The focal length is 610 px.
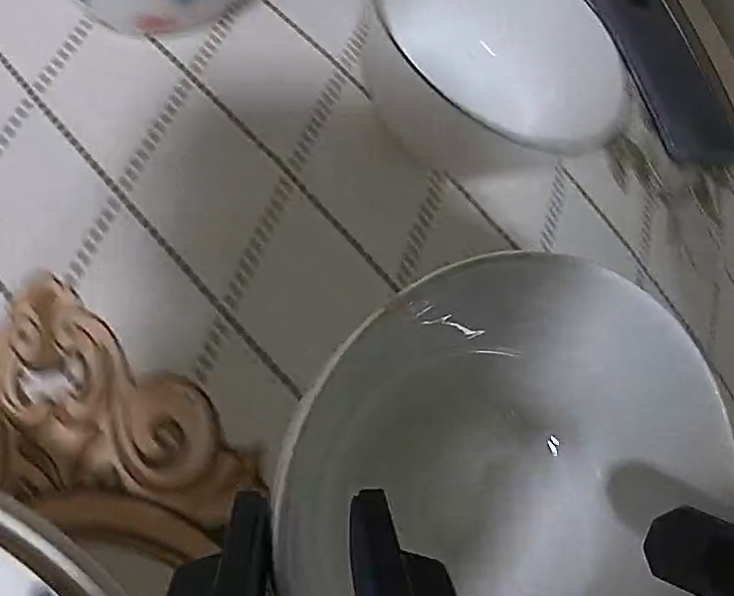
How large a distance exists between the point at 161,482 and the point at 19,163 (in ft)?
0.497

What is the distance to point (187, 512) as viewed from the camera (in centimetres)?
21.5

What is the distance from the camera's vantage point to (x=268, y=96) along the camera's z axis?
279 mm

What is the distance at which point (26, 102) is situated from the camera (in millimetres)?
242

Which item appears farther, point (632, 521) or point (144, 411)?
point (144, 411)

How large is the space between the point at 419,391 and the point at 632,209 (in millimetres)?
248

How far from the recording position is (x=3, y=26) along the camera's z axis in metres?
0.249

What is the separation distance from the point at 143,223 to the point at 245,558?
0.613 ft

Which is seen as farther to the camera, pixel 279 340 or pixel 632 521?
pixel 279 340

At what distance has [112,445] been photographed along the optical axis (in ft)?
0.699

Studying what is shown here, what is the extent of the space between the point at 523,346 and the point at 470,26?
230 mm

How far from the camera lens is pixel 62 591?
14.9 cm

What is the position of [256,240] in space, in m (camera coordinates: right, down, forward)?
(-0.047, -0.025, 0.256)

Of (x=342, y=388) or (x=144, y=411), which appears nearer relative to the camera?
(x=342, y=388)

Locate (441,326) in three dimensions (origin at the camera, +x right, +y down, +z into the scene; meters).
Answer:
(0.017, 0.006, 0.139)

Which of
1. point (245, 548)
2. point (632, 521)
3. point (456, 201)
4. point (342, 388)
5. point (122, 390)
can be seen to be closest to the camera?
point (245, 548)

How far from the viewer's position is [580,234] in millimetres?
311

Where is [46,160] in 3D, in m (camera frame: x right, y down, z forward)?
(-0.138, -0.063, 0.237)

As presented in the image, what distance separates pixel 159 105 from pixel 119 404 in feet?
0.449

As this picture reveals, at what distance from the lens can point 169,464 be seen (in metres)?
0.218

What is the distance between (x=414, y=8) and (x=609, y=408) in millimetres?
237

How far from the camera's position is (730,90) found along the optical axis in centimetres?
40.5

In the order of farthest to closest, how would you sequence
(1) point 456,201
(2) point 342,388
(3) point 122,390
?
(1) point 456,201 > (3) point 122,390 > (2) point 342,388
